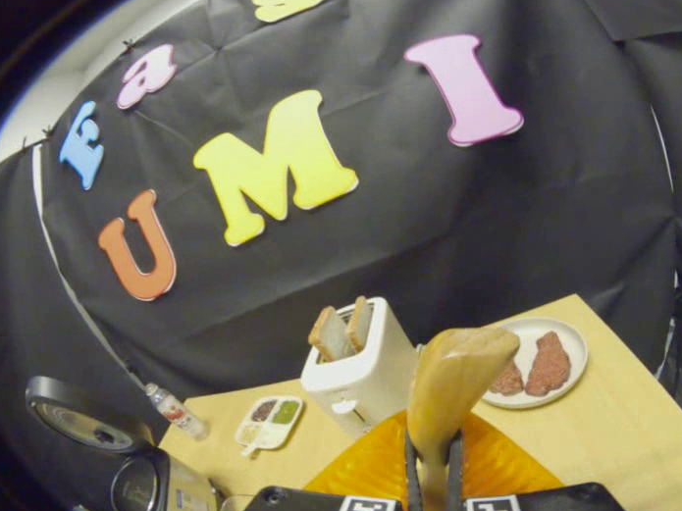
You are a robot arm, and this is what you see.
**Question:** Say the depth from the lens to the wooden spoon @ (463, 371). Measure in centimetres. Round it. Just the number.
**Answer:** 8

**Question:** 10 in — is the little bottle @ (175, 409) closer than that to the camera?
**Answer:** No.

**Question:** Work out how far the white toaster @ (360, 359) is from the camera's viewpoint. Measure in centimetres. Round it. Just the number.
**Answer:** 38

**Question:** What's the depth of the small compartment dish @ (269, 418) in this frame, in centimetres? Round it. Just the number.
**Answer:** 55

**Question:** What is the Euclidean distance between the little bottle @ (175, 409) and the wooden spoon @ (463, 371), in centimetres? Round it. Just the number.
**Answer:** 74

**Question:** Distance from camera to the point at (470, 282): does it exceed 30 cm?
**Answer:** Yes.

